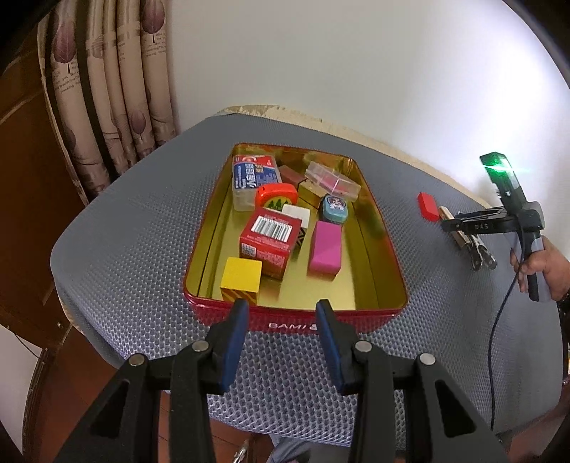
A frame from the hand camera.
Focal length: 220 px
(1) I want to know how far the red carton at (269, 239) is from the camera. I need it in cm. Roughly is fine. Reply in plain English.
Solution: Along the camera's viewing axis, the red carton at (269, 239) is 18 centimeters out.
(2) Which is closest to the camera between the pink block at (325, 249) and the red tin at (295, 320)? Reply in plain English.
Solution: The pink block at (325, 249) and the red tin at (295, 320) differ in depth, and the closer of them is the red tin.
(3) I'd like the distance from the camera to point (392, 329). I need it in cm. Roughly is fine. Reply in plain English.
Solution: Point (392, 329) appears at a camera distance of 20 centimeters.
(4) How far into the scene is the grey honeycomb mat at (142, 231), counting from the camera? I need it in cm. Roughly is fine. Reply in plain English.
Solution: Seen from the camera, the grey honeycomb mat at (142, 231) lies at a depth of 23 centimeters.
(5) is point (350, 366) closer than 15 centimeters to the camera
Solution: Yes.
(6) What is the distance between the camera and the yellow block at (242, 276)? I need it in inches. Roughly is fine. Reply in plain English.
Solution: Seen from the camera, the yellow block at (242, 276) lies at a depth of 7 inches.
